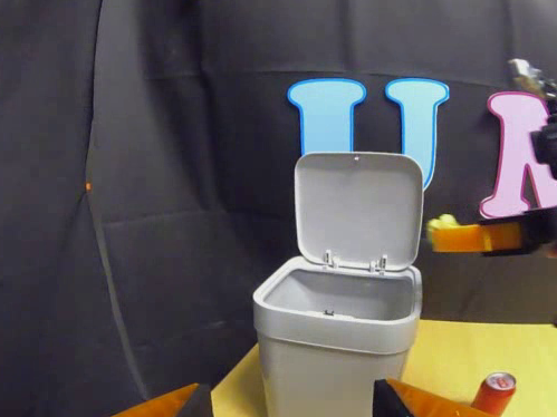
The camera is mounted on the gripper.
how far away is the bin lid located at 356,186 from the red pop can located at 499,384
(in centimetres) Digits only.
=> 42.9
